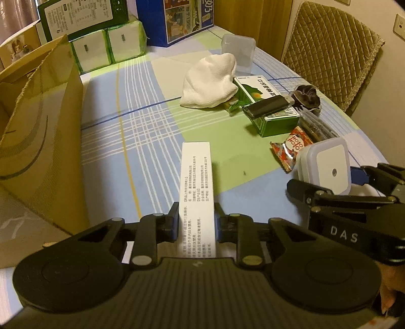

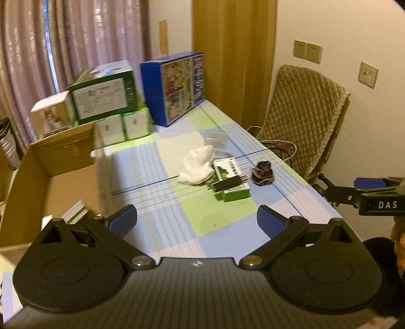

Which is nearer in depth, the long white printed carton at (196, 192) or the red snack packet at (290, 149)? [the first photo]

long white printed carton

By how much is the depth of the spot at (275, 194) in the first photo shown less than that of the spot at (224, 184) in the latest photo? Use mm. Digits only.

202

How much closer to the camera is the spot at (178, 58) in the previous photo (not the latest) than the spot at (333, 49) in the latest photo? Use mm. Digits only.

179

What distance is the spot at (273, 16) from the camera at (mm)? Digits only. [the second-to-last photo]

660

